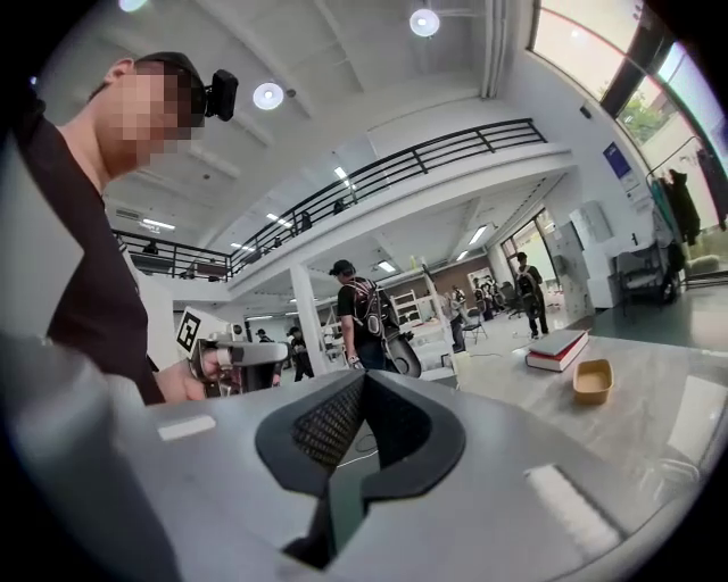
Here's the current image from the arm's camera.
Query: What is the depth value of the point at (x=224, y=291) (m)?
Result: It's roughly 3.54 m from the lens.
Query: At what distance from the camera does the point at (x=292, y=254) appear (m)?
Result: It's roughly 2.88 m from the lens.
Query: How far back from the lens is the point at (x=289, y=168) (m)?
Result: 3.58 m or so.
